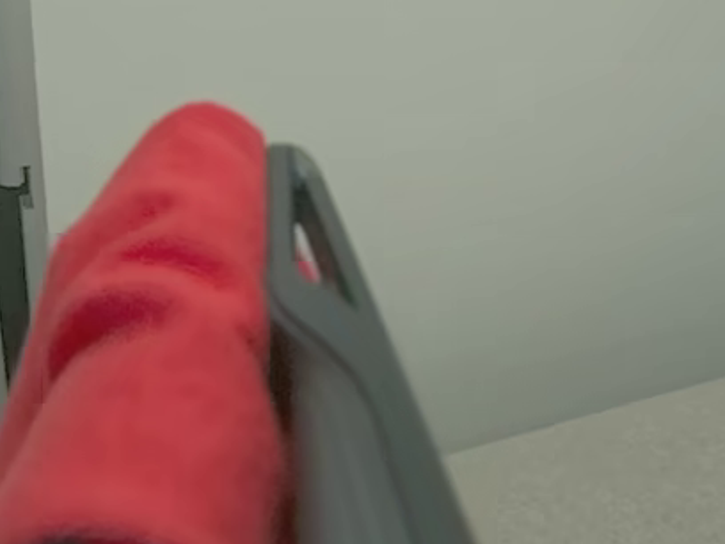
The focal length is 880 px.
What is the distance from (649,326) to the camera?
1069mm

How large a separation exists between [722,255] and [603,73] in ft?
1.09

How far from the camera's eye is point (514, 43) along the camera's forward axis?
2.605 ft

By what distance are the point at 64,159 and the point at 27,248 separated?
7.6 cm

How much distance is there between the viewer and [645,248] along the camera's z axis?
100.7 centimetres

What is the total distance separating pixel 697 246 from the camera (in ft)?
3.45

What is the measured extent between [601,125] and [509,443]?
0.41m

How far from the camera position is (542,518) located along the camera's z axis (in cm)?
53.5

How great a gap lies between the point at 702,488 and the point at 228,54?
43.7 centimetres

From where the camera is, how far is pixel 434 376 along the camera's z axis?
36.23 inches

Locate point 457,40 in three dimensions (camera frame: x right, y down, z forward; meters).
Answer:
(0.084, -0.206, 0.762)

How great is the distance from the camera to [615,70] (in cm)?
87.2

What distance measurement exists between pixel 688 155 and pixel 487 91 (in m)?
0.30

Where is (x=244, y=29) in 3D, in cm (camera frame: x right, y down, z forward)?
(-9.4, -19.1, 66.0)

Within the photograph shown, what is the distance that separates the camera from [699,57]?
92.4 cm

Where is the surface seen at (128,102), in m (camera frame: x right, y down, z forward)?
(-0.180, -0.129, 0.640)

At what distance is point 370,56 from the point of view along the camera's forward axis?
0.72 m
